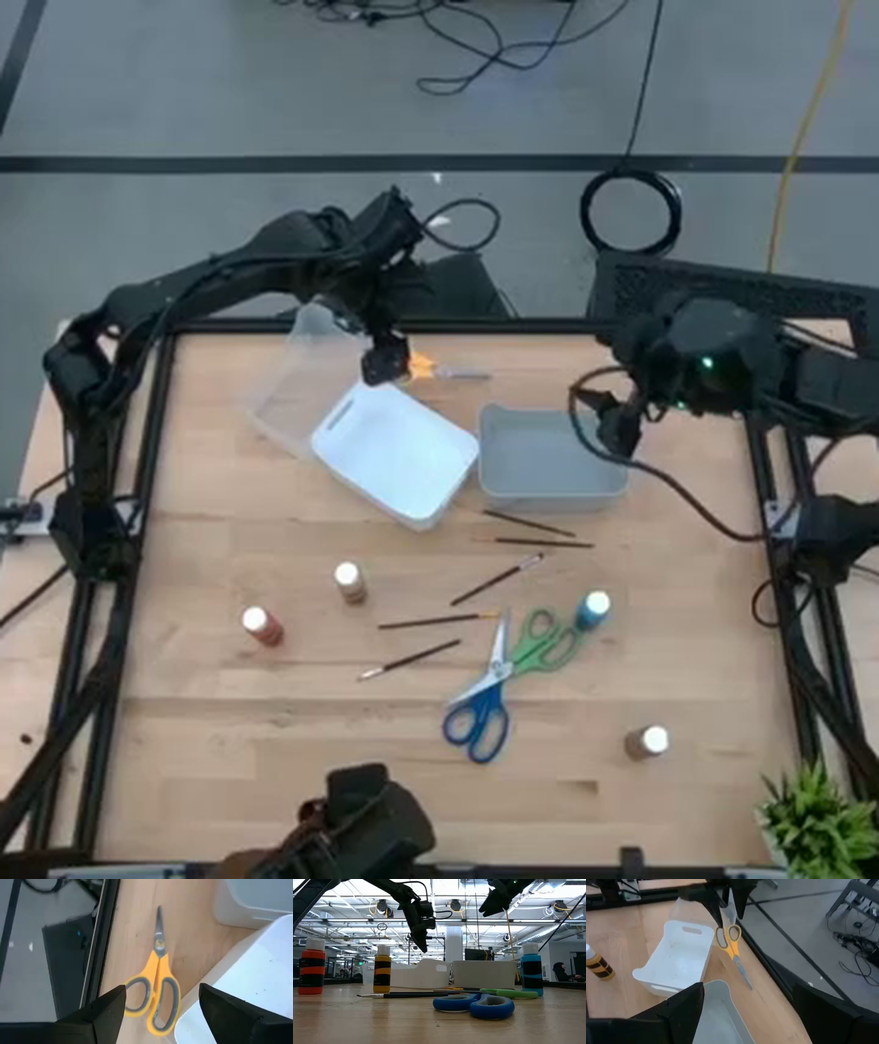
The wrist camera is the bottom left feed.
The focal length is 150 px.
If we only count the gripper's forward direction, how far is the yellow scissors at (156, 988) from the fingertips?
4.9 centimeters.

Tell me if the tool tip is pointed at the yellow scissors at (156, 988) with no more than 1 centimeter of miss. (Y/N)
N.

